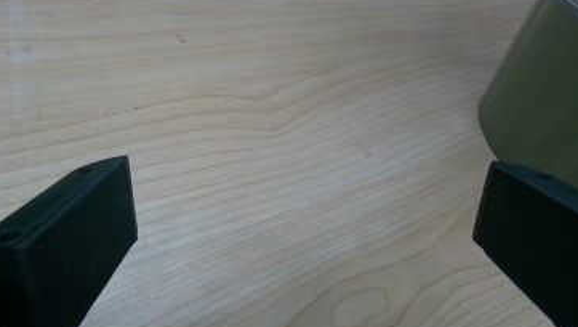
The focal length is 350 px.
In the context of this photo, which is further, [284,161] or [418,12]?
[418,12]

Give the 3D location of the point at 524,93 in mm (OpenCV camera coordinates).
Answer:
(116, -35, 176)

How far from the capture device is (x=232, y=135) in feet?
0.573

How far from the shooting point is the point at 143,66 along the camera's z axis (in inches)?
7.89

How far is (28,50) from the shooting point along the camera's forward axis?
193 millimetres

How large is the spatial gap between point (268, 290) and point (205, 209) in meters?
0.042

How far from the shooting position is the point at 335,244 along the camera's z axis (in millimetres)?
143

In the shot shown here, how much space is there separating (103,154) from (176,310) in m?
0.080

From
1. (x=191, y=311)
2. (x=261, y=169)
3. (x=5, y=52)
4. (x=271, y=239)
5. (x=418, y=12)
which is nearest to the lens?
(x=191, y=311)

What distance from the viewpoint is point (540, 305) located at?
7.6 cm

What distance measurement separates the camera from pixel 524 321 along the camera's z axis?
135 mm

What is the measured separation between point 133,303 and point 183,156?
0.068 metres

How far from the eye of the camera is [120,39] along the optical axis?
0.215 m

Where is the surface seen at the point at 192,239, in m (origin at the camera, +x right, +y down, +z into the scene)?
(-0.038, 0.030, 0.134)

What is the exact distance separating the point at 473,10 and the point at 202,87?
0.277 m

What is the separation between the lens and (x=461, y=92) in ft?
0.766

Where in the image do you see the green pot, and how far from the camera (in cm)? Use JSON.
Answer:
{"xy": [557, 87], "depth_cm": 15.8}

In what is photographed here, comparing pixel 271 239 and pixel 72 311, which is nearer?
pixel 72 311
